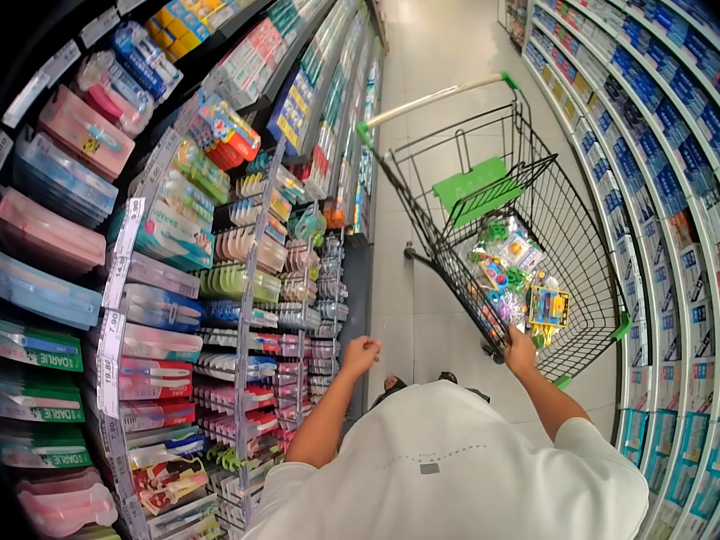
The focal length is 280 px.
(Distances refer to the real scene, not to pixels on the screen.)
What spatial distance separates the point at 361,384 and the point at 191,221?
3.407 ft

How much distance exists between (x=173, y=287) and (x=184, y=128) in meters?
0.30

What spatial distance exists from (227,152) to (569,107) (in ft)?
7.34

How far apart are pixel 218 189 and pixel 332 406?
0.53m

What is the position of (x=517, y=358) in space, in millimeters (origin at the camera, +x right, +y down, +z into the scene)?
(336, 189, 498)

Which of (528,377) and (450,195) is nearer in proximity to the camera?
(528,377)

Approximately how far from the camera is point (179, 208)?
44.4 cm

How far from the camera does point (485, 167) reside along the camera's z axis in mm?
786

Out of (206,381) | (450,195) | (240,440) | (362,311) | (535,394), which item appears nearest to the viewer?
(535,394)

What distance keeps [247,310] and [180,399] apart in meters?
0.26

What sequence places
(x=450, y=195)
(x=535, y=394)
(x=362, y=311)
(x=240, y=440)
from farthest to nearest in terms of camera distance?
(x=362, y=311) → (x=450, y=195) → (x=240, y=440) → (x=535, y=394)

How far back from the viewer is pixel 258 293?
73.7 cm

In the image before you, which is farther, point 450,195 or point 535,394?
point 450,195

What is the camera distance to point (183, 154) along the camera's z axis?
0.44 m

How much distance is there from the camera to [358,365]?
552 mm

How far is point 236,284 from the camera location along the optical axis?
61.8 cm

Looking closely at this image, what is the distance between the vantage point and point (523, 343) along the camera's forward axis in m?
0.52

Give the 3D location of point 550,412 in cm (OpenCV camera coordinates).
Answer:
(33.8, 25.4, 35.8)

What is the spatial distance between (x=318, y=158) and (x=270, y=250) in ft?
1.34

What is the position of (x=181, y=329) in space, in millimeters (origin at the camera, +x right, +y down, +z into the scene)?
(-365, 115, 464)

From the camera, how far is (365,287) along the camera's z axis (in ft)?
4.63

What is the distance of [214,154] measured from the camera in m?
0.55

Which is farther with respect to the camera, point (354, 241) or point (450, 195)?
point (354, 241)
